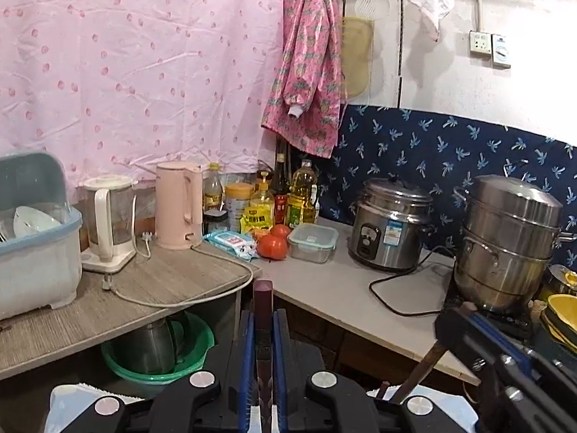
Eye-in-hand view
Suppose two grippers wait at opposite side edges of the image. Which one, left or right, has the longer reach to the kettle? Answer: right
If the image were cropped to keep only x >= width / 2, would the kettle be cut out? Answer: yes
